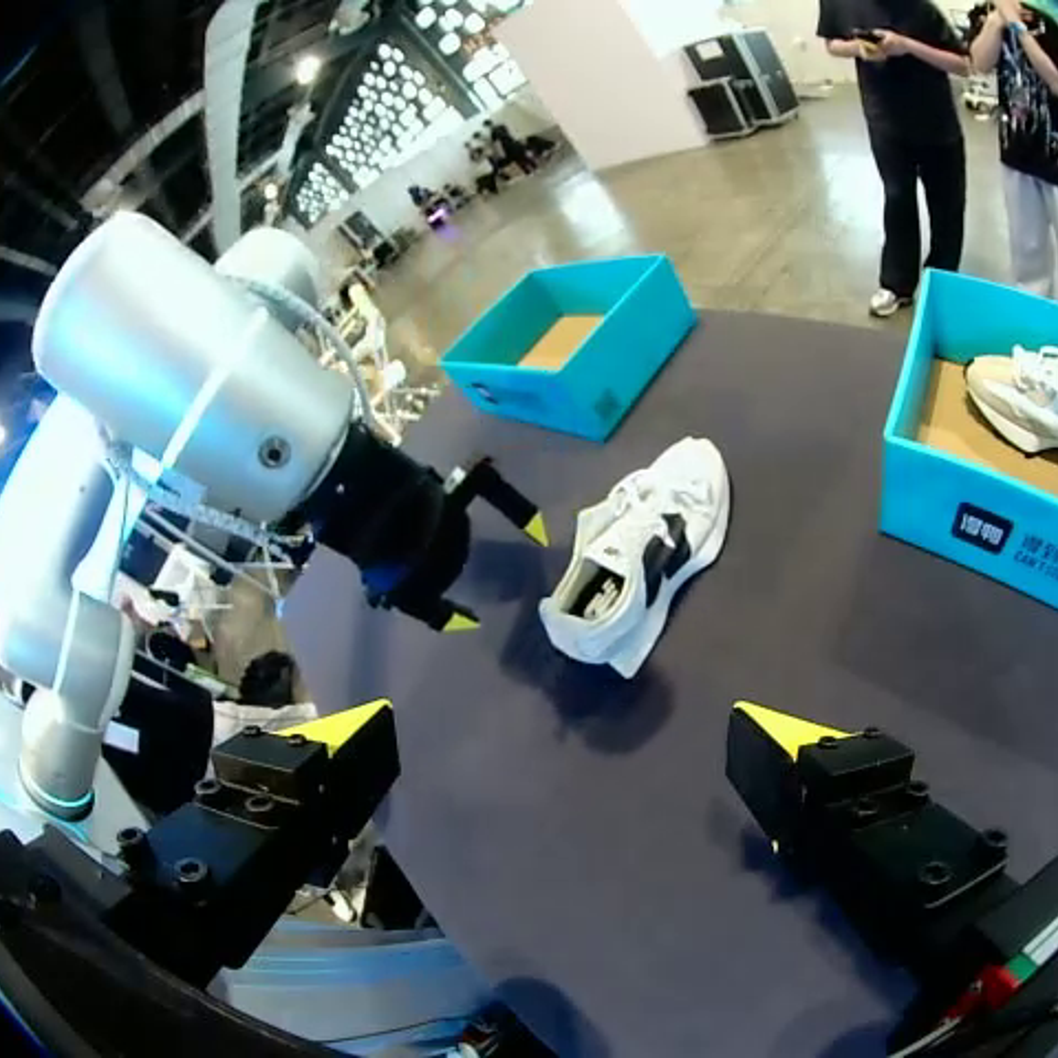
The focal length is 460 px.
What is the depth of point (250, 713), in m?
1.149
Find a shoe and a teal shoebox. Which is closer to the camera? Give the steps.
Shoe: pixel (657, 530), depth: about 44.6 cm
Teal shoebox: pixel (541, 351), depth: about 91.4 cm
Comparison: 44.6 < 91.4
Closer: shoe
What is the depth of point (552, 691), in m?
0.506
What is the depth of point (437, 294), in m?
4.462
